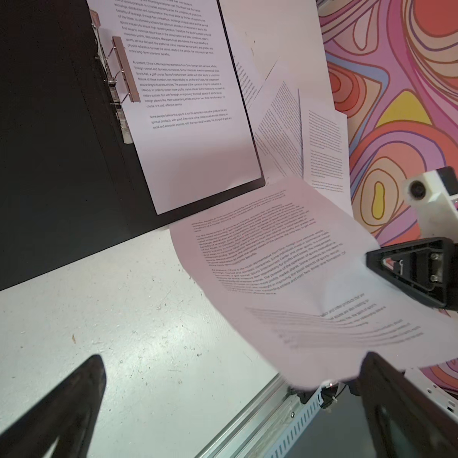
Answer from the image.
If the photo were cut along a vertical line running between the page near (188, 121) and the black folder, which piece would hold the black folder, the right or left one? Left
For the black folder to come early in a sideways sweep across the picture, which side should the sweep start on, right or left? Left
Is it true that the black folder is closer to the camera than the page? Yes
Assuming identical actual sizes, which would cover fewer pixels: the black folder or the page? The page
